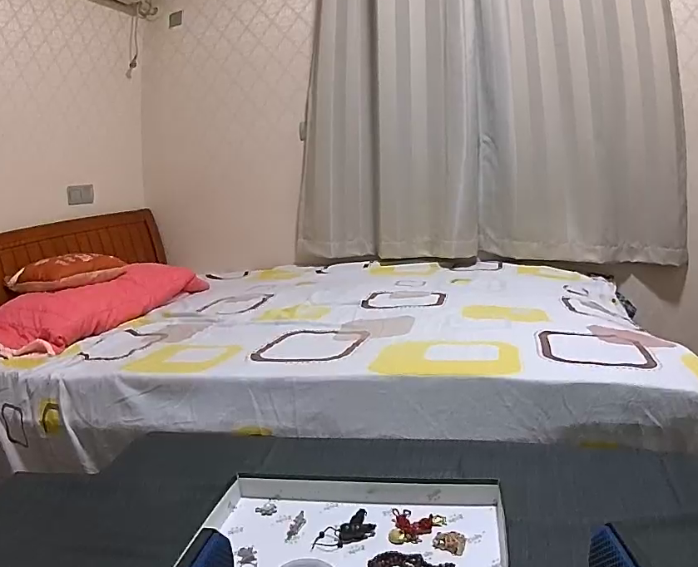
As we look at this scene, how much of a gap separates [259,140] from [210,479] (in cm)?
195.4

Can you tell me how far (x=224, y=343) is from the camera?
1150 millimetres

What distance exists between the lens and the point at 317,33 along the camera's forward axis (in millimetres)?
2154

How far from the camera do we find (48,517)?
561 millimetres

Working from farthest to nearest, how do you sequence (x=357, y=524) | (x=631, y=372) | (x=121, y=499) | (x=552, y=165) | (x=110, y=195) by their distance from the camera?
1. (x=110, y=195)
2. (x=552, y=165)
3. (x=631, y=372)
4. (x=121, y=499)
5. (x=357, y=524)

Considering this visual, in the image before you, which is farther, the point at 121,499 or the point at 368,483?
the point at 121,499

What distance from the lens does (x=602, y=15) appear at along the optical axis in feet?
5.793

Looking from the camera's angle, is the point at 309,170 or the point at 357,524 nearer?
the point at 357,524

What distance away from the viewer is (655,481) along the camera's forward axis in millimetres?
541

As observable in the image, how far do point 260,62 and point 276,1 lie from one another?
1.106 feet

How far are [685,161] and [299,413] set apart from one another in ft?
6.273

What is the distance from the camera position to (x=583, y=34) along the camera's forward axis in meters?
1.800

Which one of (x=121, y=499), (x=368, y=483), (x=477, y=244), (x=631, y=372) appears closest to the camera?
(x=368, y=483)

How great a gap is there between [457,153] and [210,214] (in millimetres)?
1207

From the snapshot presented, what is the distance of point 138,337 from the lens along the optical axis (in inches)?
51.10

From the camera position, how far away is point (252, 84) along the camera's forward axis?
2.313m

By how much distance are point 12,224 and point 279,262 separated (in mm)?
1235

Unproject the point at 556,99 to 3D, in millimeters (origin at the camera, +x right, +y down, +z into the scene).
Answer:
(798, -788, 1868)

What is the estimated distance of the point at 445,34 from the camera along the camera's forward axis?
1962 millimetres

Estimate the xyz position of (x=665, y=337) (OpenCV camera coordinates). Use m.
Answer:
(1.385, 0.182, 1.939)

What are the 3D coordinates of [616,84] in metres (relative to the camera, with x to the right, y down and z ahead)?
(1.045, -0.886, 1.794)

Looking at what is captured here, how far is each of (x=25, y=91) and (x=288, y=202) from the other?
52.62 inches

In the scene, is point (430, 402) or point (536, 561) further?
point (430, 402)
